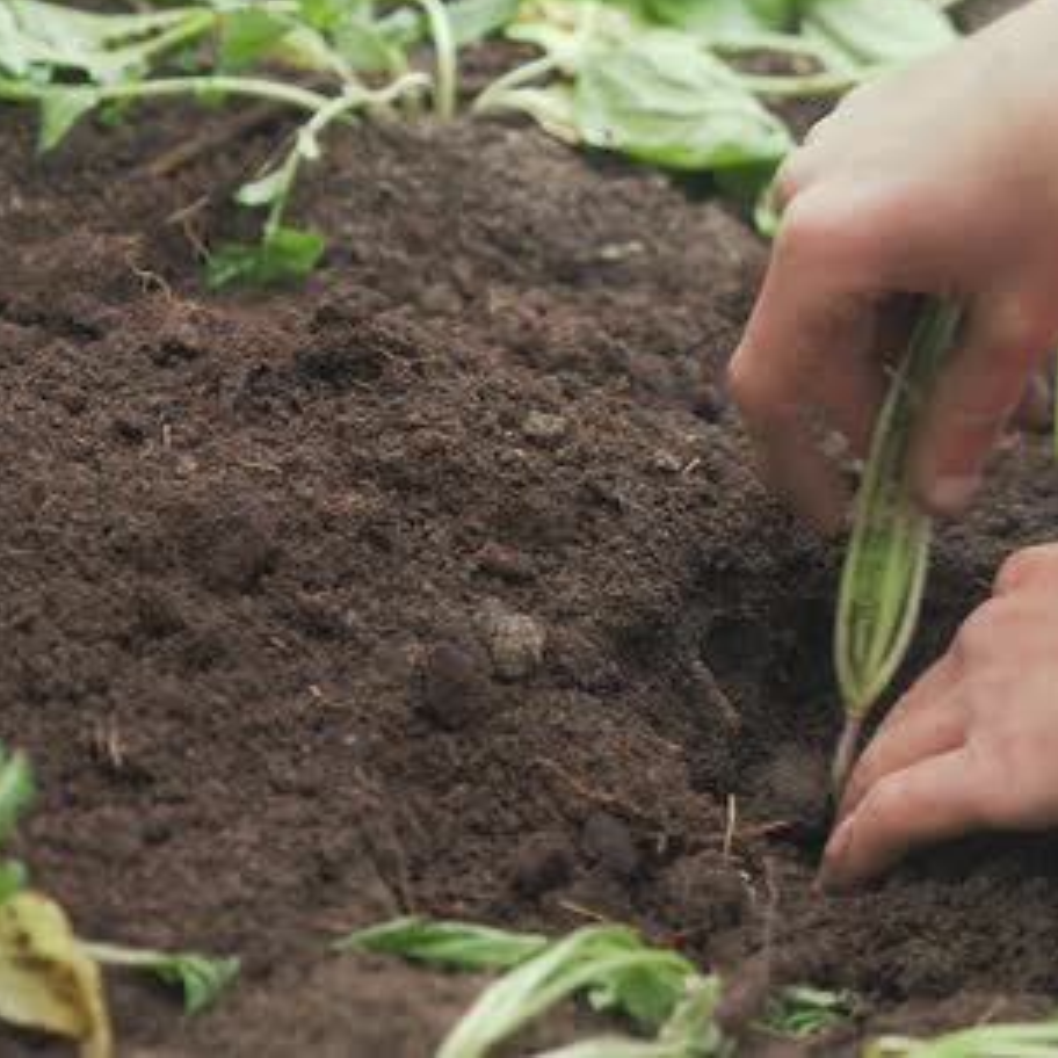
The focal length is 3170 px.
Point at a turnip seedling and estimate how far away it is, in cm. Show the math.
Position in the image: (885, 541)
Edges: (837, 791), (930, 301)
Span in the image = √((930 - 837)² + (791 - 301)²) = 499 px
True span ≈ 11.8 cm
Distance = focal length × true span / span in the image = 3170 × 11.8 / 499 = 75.0 cm
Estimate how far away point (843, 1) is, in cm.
97.2
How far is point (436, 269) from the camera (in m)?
0.842
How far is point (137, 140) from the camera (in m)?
0.874
